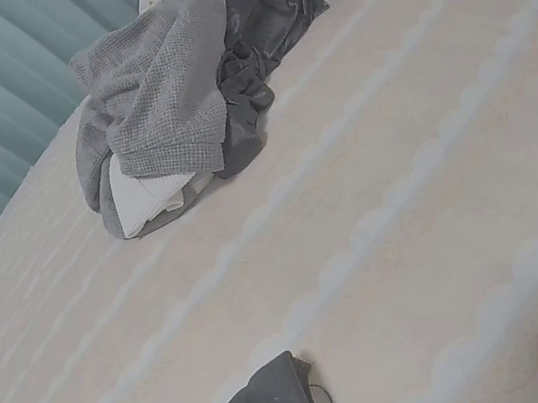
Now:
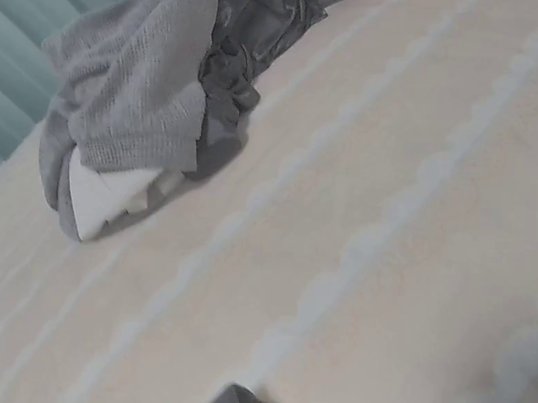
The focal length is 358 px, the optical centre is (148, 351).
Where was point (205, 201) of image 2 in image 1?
[234, 197]
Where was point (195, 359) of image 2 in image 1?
[237, 332]
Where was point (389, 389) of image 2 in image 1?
[391, 342]
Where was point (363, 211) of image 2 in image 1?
[367, 198]
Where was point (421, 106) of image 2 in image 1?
[415, 97]
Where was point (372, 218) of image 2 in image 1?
[375, 204]
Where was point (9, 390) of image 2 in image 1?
[74, 374]
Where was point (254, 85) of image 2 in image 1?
[267, 84]
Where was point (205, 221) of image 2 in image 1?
[235, 215]
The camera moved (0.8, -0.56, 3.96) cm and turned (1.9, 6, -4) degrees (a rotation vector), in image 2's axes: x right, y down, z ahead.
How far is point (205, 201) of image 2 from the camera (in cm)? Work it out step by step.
Same point in image 1: (234, 197)
Lens distortion: too large to triangulate
Depth ≈ 22.2 cm
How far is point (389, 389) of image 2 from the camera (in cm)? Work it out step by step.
Same point in image 1: (391, 342)
Lens distortion: too large to triangulate
Depth ≈ 11.0 cm
